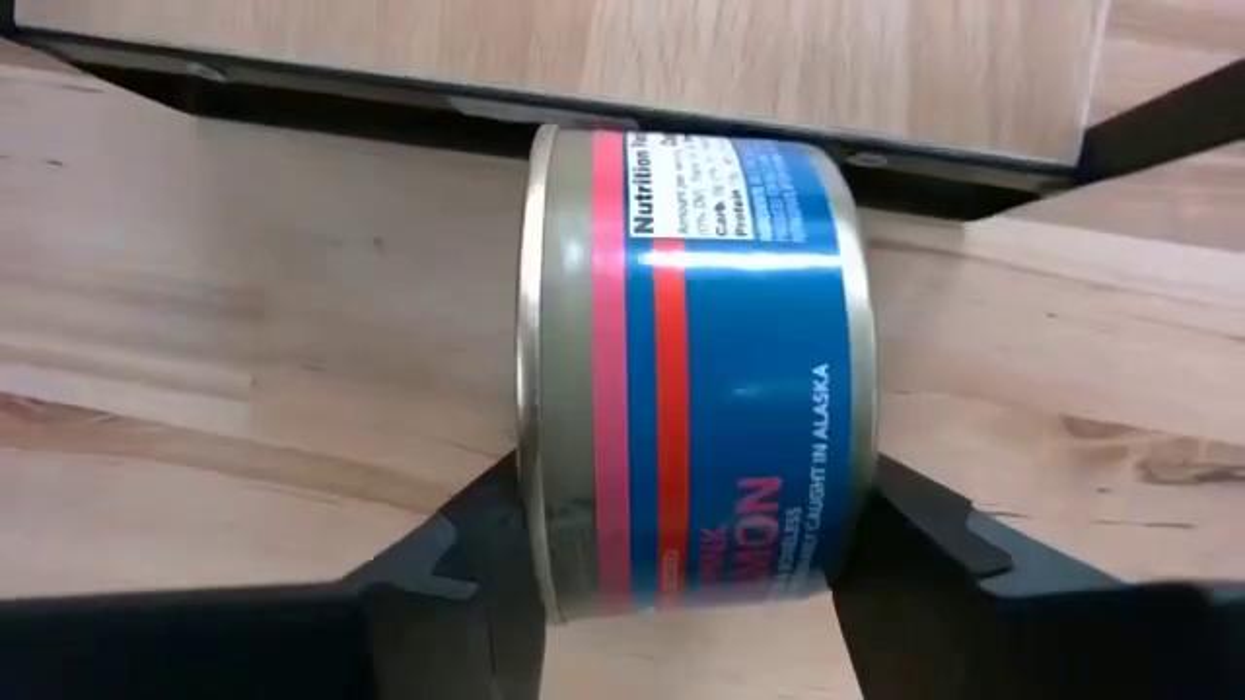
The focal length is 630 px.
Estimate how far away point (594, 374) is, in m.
0.074
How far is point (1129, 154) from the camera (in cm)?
9.6
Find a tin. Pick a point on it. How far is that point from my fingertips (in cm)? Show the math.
Where the fingertips would meet: pixel (694, 459), depth: about 10.9 cm
Tin: pixel (691, 370), depth: about 7.5 cm
Forward = object depth - fingertip depth = 7.5 - 10.9 = -3.4 cm
Right of the fingertips: about -0.4 cm
Down from the fingertips: about -1.6 cm
Distance = sqrt(forward^2 + right^2 + down^2) = sqrt((-3.4)^2 + (-0.4)^2 + (-1.6)^2) = 3.8 cm
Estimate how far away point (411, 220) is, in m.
0.160
